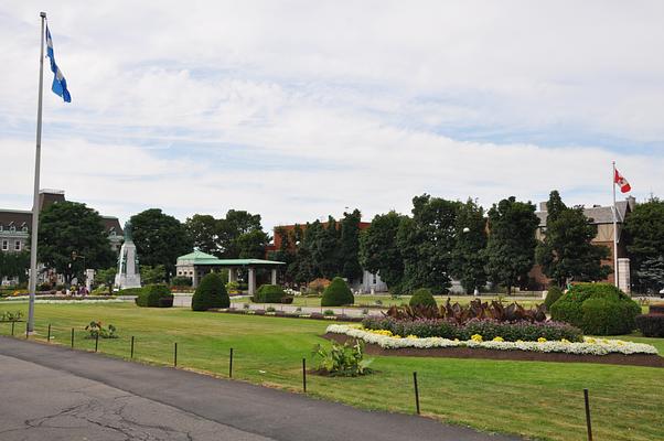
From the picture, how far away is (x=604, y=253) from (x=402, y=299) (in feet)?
71.2

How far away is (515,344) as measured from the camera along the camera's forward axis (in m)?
18.5

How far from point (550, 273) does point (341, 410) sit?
6068 centimetres

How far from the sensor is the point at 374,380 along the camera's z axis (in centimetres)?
1403

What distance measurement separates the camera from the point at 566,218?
6625cm

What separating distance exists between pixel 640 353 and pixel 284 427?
1245 cm

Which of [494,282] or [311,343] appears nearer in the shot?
[311,343]

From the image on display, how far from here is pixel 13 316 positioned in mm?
31891

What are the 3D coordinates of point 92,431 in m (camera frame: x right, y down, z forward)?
(-3.53, 3.10, 9.35)

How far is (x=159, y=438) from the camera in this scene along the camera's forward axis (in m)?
8.99

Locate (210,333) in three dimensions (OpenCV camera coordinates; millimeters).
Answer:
(-5240, 4861, 27359)

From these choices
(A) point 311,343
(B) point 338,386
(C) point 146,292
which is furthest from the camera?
(C) point 146,292

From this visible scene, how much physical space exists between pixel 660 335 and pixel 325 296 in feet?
97.5

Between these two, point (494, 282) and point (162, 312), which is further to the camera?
point (494, 282)

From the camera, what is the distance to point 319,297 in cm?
7506

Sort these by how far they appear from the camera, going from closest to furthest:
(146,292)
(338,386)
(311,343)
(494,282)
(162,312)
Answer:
(338,386) < (311,343) < (162,312) < (146,292) < (494,282)

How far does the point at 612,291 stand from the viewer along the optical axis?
26.2m

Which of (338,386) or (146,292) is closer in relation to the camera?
(338,386)

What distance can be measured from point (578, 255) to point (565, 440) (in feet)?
201

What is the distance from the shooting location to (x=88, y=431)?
935 cm

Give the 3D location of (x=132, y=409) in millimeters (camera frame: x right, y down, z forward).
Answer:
(-3393, 3224, 10844)

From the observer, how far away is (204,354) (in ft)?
64.7

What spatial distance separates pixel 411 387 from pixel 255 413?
4017mm
